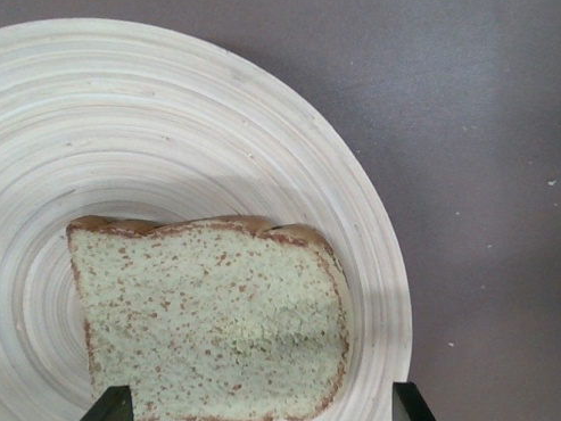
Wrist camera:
Tell me which of the spot at pixel 442,361 and the plate at 153,116 sits nearer to the lens.

the plate at 153,116

Tell me the distance between the camera and the spot at pixel 303,7. No need to be exact.

roughly 9 inches

What's the range from the camera to the spot at pixel 546,314? No need to be exact.

roughly 10 inches

What's the spatial distance between the spot at pixel 357,191 and the bread at 209,327? No need to be exact.

roughly 4 inches

How much distance separates the camera from the bread at 209,327? No need to be exact.

roughly 9 inches

Quick one: depth of the spot at pixel 314,311? No need to be exact.

roughly 8 inches

Estimate depth: the spot at pixel 484,26. No need to be exact.

roughly 9 inches

Kindly provide the distance between the spot at pixel 201,328 and the plate at 153,116. No need to be exact.

roughly 4 inches

